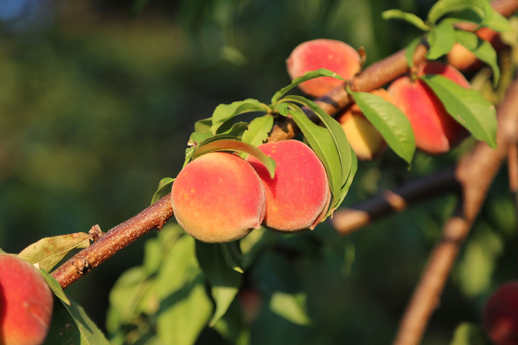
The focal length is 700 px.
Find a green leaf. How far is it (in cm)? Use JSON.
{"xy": [219, 277], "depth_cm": 52.8}
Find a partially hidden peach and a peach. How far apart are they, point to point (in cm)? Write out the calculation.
Partially hidden peach: at (429, 109), depth ~ 52.9 cm
Peach: at (219, 197), depth ~ 41.4 cm
Offset in the image plane ~ 16.5 cm
Depth offset = 52.9 - 41.4 = 11.5 cm
Total distance = sqrt(offset in the image plane**2 + depth offset**2) = sqrt(16.5**2 + 11.5**2) = 20.1 cm
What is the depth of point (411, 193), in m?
0.670
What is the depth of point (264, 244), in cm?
63.6
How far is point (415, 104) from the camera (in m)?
0.528
